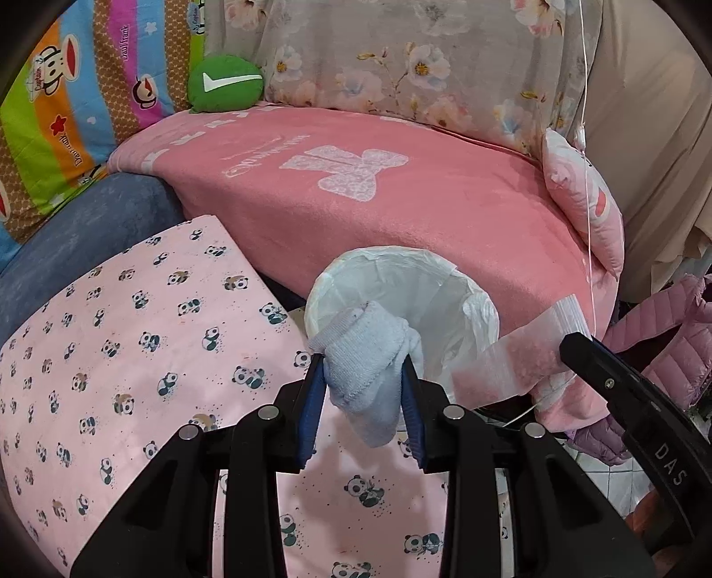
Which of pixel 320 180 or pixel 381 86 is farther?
pixel 381 86

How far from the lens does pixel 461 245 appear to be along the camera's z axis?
40.3 cm

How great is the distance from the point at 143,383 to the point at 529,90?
115.5cm

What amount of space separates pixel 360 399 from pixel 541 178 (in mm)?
918

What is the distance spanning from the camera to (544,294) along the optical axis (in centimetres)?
37.2

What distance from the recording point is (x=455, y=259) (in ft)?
1.312

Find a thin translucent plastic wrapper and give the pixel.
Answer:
(512, 356)

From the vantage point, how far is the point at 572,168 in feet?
1.525

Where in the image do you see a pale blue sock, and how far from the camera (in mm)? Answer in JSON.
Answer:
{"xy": [370, 356], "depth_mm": 105}

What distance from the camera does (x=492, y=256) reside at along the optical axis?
398 millimetres

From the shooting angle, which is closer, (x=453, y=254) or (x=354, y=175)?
(x=453, y=254)

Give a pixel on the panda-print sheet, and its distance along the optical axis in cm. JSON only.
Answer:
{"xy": [134, 334], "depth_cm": 26.5}

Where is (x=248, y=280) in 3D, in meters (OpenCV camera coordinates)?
(-0.156, -0.015, 0.352)

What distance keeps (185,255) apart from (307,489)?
14.73 inches

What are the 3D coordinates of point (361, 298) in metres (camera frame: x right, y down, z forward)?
(-0.002, 0.012, 0.454)

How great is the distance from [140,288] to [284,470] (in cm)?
40.1

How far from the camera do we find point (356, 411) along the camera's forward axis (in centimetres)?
10.8

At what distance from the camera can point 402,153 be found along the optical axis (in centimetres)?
62.2

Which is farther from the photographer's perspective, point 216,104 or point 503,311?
point 216,104

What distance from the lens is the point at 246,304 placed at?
1.065 ft
